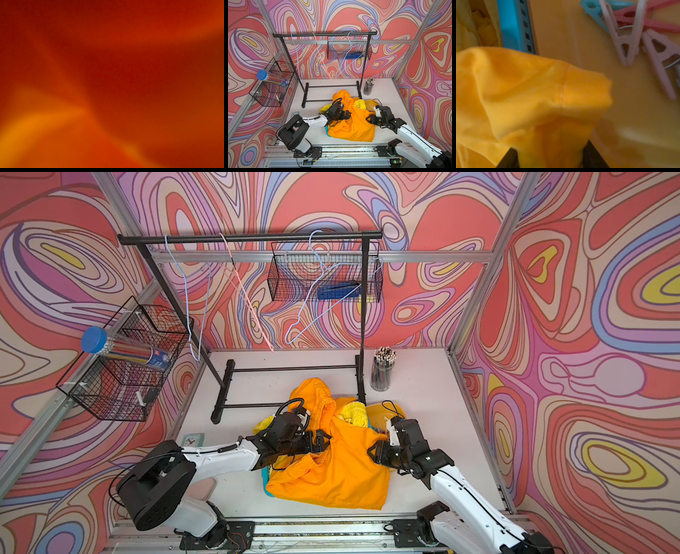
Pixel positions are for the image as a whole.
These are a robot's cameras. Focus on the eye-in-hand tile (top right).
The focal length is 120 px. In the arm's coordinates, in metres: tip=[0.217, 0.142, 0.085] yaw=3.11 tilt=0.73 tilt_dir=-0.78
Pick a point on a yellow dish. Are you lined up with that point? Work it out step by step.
Yellow dish: at (573, 41)
Where the gripper would land, going straight down: (584, 119)
Gap right in the image ~ -0.014 m
Gap up in the image ~ 0.092 m
Image right, in the arm's axes = (cos(yaw), sin(yaw)) = (cos(3.11), sin(3.11)) = (-1.000, 0.032)
Image up, in the arm's axes = (-sin(yaw), cos(yaw)) = (-0.032, -1.000)
Move = gap right * image right + gap up * image up = -0.014 * (-1.000, 0.032) + 0.092 * (-0.032, -1.000) = (0.011, -0.092) m
Target = tip + move = (0.217, 0.142) + (0.011, -0.092) = (0.228, 0.050) m
Length of the move = sqrt(0.011**2 + (-0.092)**2) = 0.093 m
Lined up (within 0.02 m)? 0.093 >= 0.02, so no
